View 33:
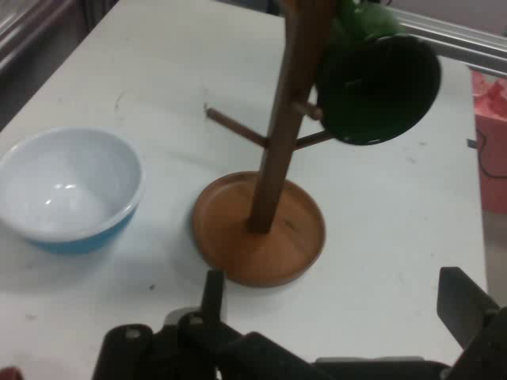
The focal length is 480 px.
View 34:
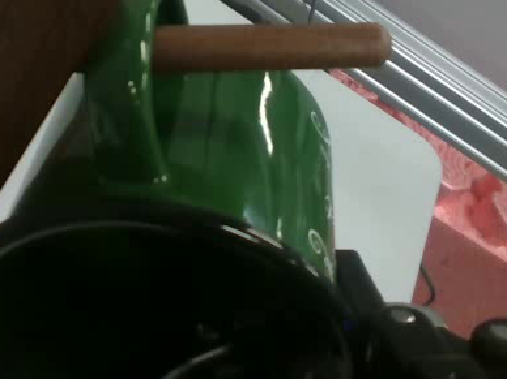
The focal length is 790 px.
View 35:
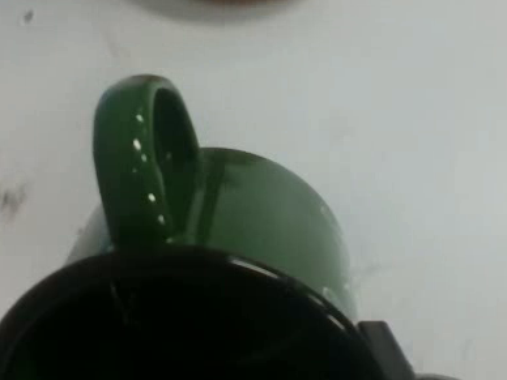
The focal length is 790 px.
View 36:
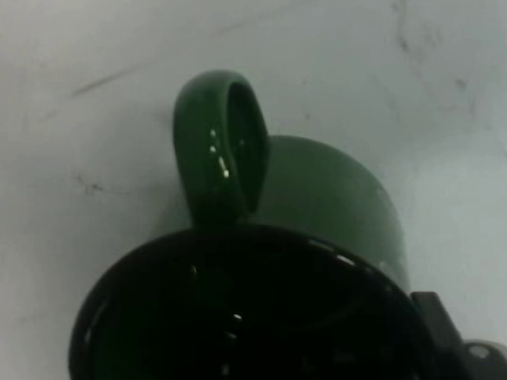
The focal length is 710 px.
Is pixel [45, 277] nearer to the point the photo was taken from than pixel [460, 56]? no
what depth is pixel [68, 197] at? Pixel [68, 197] appears at a camera distance of 0.271 meters.
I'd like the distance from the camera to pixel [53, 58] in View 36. The camera's distance to pixel [53, 58] in View 36 comes out to 0.259 meters.
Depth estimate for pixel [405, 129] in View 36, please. The depth at pixel [405, 129] in View 36 is 0.246 meters.
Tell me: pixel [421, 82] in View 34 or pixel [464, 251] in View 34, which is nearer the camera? Of pixel [464, 251] in View 34 and pixel [421, 82] in View 34, the one nearer the lens is pixel [421, 82] in View 34.
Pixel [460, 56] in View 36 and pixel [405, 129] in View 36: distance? In the real scene, pixel [460, 56] in View 36 and pixel [405, 129] in View 36 are separated by 0.030 meters, point to point.
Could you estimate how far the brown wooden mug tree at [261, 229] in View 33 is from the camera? The depth of the brown wooden mug tree at [261, 229] in View 33 is 0.516 meters.
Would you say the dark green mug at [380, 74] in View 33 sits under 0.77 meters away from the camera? yes
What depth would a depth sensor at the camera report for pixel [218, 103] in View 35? Pixel [218, 103] in View 35 sits 0.388 meters from the camera.
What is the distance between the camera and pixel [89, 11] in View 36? From the look of it, pixel [89, 11] in View 36 is 0.253 meters from the camera.
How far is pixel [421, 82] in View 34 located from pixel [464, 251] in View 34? The Euclidean distance from pixel [421, 82] in View 34 to pixel [464, 251] in View 34 measures 0.303 meters.
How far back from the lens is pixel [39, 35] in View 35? Pixel [39, 35] in View 35 has a depth from the camera of 0.402 meters.
